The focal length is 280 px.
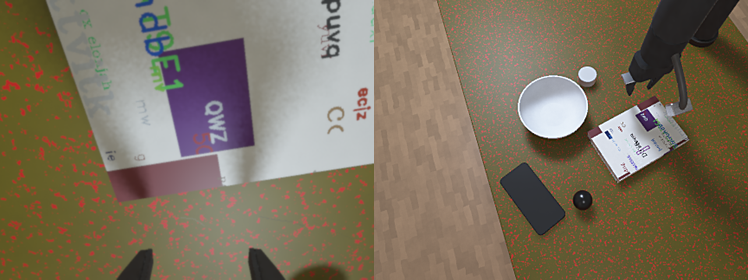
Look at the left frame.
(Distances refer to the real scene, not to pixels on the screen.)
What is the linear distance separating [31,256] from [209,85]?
17.1 cm

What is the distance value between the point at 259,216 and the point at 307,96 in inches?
3.50

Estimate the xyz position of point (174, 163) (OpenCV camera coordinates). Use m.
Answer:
(-0.006, 0.011, 0.137)

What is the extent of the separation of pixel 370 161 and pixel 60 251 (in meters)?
0.197

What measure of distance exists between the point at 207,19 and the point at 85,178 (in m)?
0.115

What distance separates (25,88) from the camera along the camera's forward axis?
150 millimetres

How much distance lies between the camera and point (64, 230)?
0.187 m

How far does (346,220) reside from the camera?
0.578 ft

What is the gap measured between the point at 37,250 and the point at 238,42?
185mm

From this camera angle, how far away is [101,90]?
4.87 inches

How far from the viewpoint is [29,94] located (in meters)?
0.151

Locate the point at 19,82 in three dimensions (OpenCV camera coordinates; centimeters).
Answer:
(-8.4, -3.0, 14.9)

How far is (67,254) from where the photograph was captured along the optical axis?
195 millimetres

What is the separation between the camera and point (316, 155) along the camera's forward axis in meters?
0.132

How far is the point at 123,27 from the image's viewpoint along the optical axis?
113mm

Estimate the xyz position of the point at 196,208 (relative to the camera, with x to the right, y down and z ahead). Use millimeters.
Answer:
(6, 44, 177)

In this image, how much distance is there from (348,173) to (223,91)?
100mm

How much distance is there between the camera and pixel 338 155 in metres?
0.132
